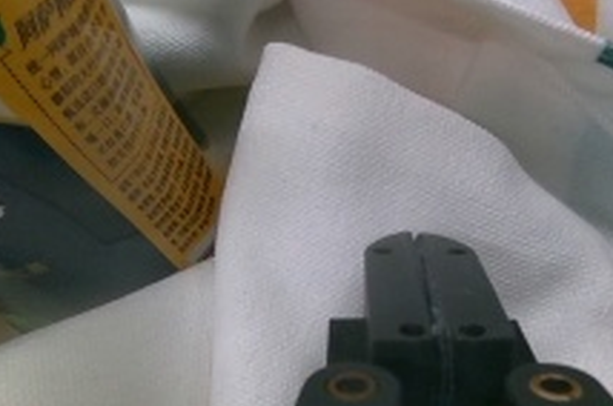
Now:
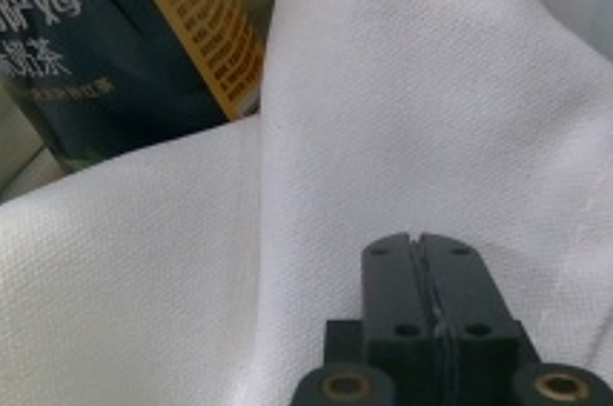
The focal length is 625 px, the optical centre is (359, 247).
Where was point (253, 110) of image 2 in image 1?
[206, 254]
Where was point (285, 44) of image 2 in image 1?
[243, 191]
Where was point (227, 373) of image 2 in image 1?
out of view
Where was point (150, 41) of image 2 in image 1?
[88, 223]
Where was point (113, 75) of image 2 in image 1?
[47, 259]
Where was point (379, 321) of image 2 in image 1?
on the gripper
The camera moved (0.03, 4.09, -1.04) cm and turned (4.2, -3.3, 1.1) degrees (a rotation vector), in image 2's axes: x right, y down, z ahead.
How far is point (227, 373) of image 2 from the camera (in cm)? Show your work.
In image 1: out of view, so can't triangulate
Depth ≈ 10.5 cm
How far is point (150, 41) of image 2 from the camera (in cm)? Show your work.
In image 1: (88, 223)
Lens distortion: small
Without the rotation = (88, 223) rotated by (-4.2, 3.3, -1.1) degrees = (130, 274)
Shift in y = 274 - 41 = 233 px
Pixels from centre = 274 - 247 = 27 px
Depth = (focal length * move down - pixels from centre * move ahead) / shift = (625 * 4.09 - 27 * (-1.04)) / 233 = (2556.25 - (-28.08)) / 233 = 2584.33 / 233 = 11.1 cm
